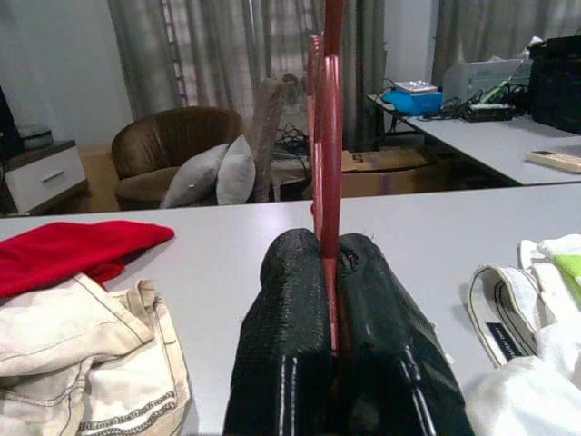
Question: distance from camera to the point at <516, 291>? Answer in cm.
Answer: 31.8 cm.

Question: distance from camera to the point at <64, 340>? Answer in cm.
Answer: 30.5 cm.

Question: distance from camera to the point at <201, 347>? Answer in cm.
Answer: 34.0 cm.

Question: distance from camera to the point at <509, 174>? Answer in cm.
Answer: 69.6 cm.

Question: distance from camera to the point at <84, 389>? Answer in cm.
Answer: 28.0 cm.

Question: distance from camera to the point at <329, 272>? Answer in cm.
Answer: 7.8 cm.

